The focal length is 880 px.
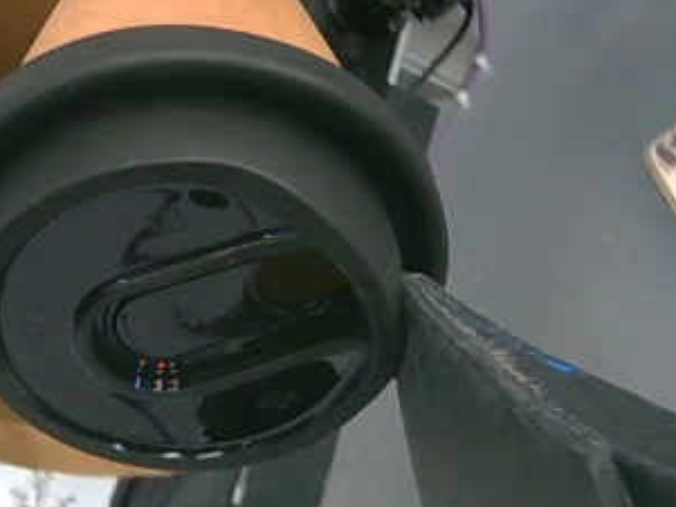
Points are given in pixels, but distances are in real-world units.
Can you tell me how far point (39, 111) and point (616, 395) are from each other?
8.3 centimetres

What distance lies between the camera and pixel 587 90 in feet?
2.44

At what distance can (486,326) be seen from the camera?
0.396 ft

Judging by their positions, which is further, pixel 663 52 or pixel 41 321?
pixel 663 52

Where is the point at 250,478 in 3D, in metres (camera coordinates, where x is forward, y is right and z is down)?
(0.567, -0.056, 0.142)

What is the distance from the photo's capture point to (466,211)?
26.51 inches

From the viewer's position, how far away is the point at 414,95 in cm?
67.2

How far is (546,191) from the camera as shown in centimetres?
70.7

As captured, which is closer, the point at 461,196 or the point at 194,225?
the point at 194,225

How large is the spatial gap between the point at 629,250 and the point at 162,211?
653 mm

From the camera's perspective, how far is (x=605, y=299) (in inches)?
27.96

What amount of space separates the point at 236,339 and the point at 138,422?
24 mm

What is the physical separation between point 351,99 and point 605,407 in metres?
0.06

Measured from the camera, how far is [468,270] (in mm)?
665

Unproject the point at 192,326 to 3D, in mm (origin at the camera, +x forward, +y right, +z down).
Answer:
(139, -23, 12)

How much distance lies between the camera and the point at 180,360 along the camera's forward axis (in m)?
0.14

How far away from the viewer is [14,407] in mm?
142

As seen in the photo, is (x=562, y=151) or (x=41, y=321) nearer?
(x=41, y=321)

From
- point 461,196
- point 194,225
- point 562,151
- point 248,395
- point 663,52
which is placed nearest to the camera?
point 194,225

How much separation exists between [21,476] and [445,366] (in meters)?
0.45

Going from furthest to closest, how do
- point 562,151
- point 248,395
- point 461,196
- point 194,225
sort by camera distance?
point 562,151, point 461,196, point 248,395, point 194,225

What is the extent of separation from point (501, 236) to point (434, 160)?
0.247ft

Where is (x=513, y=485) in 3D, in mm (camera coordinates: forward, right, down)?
(99, 18, 24)
